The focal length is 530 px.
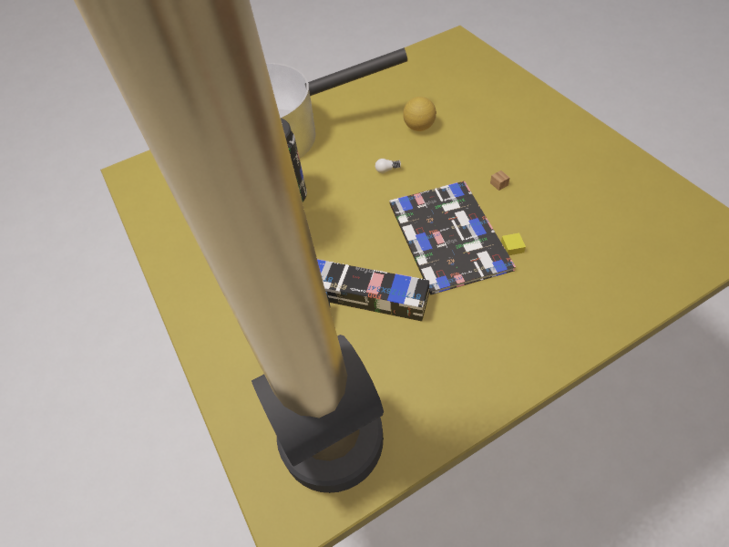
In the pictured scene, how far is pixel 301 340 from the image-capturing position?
37.5cm

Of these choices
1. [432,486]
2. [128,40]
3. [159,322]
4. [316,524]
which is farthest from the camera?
[159,322]

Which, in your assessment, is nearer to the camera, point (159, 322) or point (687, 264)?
point (687, 264)

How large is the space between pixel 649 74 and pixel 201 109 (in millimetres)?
2237

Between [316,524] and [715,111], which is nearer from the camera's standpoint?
[316,524]

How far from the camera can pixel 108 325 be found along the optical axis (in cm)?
150.7

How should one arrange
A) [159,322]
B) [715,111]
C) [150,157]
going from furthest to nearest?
[715,111]
[159,322]
[150,157]

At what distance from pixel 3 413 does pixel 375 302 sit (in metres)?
1.214

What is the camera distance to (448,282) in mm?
713

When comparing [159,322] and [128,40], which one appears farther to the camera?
[159,322]

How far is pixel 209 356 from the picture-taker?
68.3cm

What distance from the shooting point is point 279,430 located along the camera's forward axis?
45.6 centimetres

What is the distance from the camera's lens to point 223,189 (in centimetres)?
26.1

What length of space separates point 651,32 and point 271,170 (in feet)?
8.083

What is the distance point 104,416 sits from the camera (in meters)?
1.339

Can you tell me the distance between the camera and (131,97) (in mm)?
228

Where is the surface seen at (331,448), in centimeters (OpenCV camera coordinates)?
(-3.3, 17.5, 52.8)

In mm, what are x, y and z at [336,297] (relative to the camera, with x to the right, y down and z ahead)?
(-37, 32, 702)

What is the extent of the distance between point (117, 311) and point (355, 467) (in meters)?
1.217

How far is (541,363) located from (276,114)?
49.6 centimetres

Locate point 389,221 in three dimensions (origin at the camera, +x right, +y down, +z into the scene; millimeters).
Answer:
(38, -79, 799)

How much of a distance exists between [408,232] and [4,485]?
3.879 ft

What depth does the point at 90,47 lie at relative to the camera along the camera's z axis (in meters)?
2.449
